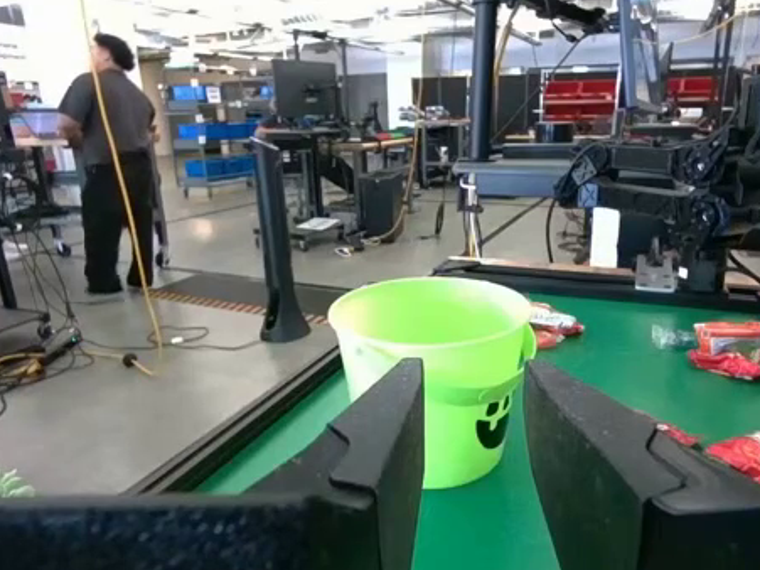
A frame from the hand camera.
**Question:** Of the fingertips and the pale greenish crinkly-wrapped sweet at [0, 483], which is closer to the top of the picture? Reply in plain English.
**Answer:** The fingertips are closer to the top edge than the pale greenish crinkly-wrapped sweet at [0, 483].

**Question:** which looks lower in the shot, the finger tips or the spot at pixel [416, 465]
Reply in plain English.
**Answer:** The spot at pixel [416, 465] is lower in the shot.

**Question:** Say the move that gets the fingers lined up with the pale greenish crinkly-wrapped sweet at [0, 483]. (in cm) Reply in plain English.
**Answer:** Just 15.3 centimeters left and 6.9 centimeters down.

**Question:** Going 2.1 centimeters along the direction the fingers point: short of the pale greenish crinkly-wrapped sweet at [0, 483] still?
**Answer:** Yes

